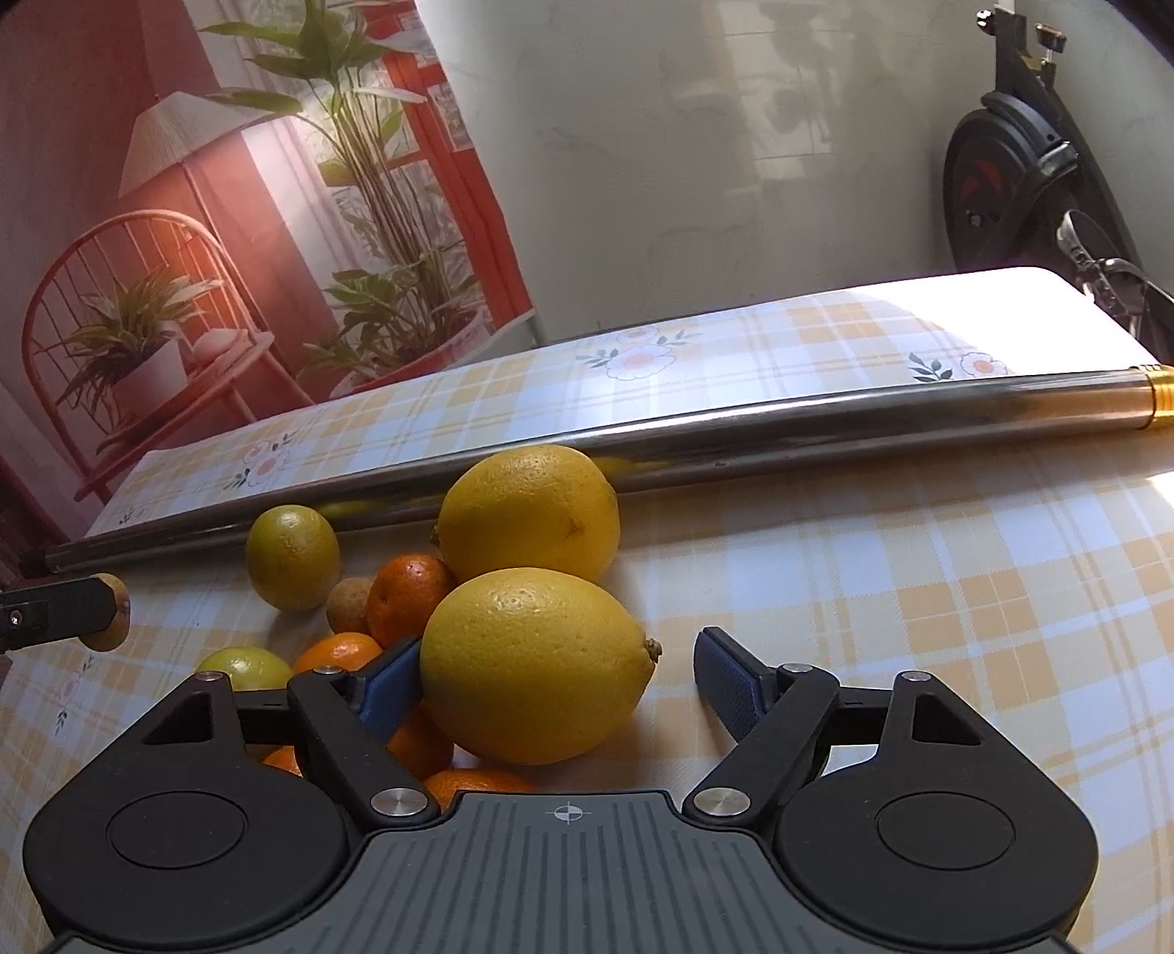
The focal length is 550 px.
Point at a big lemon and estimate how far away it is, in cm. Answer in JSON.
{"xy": [533, 665], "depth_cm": 12.6}
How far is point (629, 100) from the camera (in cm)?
92.0
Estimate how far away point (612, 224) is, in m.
1.139
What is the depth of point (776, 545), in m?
0.185
